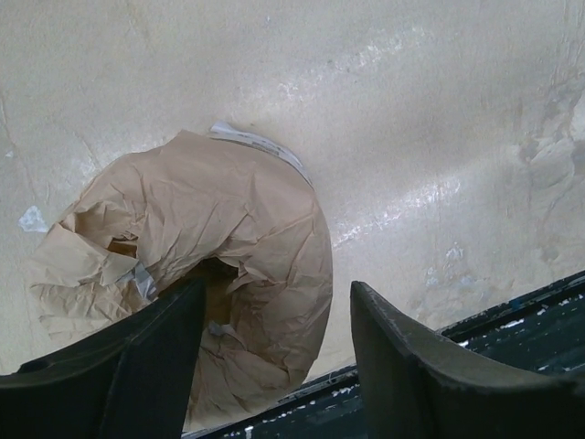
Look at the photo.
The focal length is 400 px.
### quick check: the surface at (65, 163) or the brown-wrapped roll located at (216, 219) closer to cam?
brown-wrapped roll located at (216, 219)

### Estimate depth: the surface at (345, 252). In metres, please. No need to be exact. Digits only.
0.27

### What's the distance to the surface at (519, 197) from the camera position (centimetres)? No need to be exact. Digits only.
28

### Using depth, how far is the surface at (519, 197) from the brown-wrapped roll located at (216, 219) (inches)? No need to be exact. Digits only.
9

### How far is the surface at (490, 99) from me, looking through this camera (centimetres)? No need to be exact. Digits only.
26

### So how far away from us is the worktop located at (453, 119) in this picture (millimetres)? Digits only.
258

